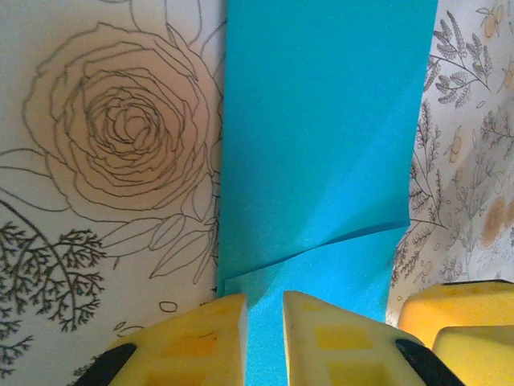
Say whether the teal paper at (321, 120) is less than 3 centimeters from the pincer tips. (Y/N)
N
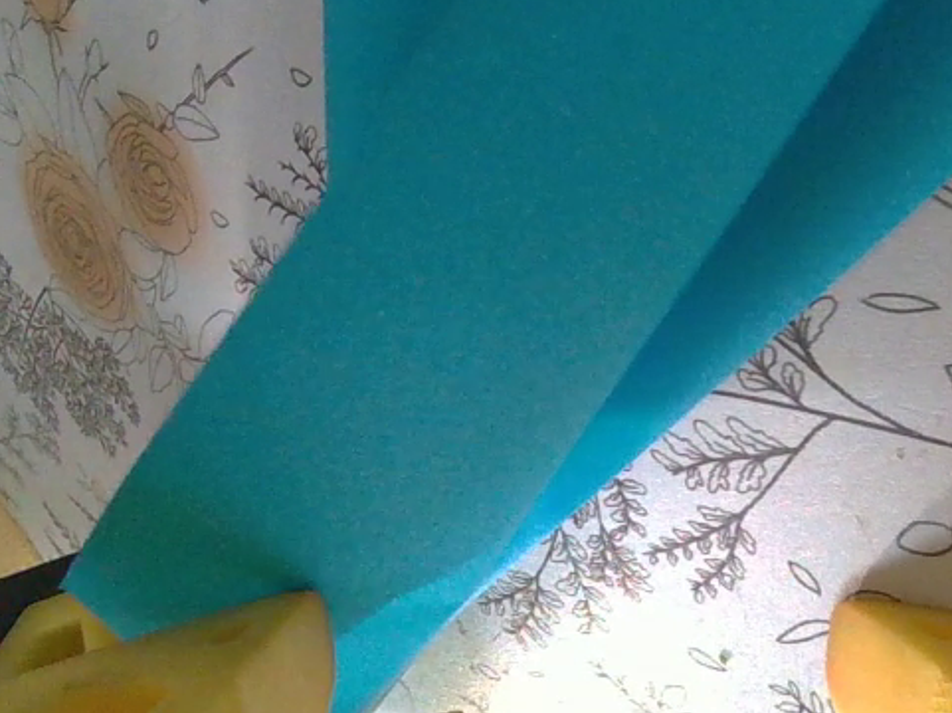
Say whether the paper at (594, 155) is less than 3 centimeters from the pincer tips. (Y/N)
N
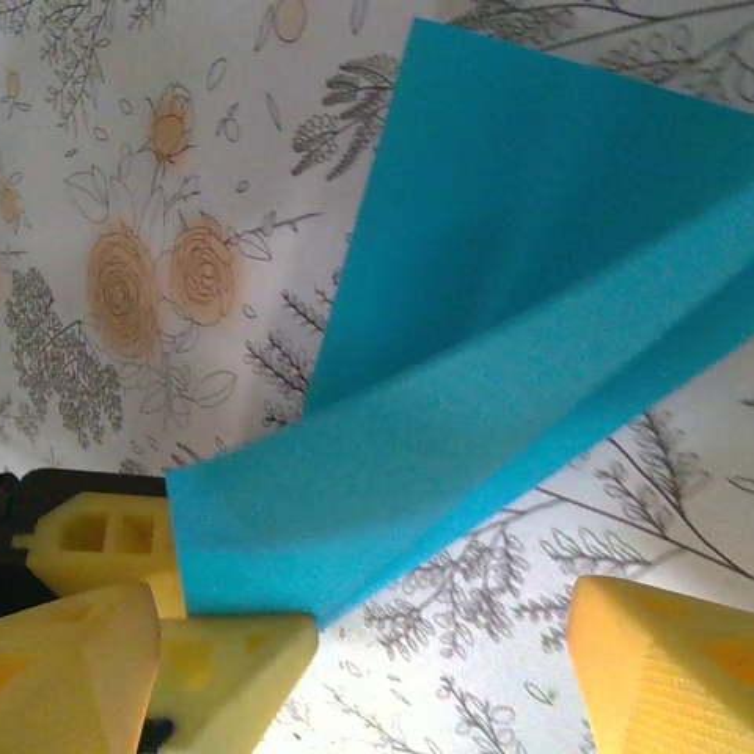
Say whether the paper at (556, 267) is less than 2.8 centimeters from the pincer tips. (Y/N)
N
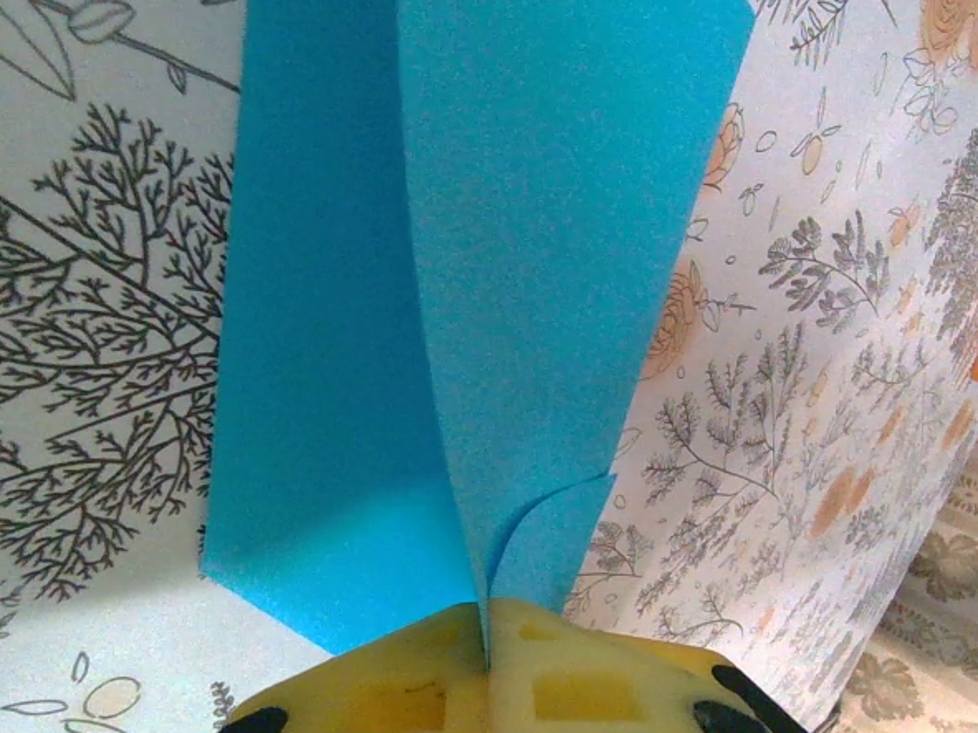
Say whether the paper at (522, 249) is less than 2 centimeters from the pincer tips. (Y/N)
N
